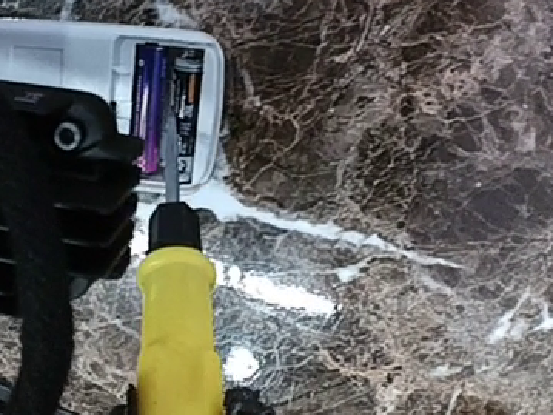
The spot at pixel x=418, y=43 sits eighteen centimetres from the camera.
The z-distance from the camera to the spot at pixel x=199, y=202 is nineteen centimetres.
A straight line from the spot at pixel x=119, y=56 to the spot at pixel x=231, y=136 would be five centimetres long.
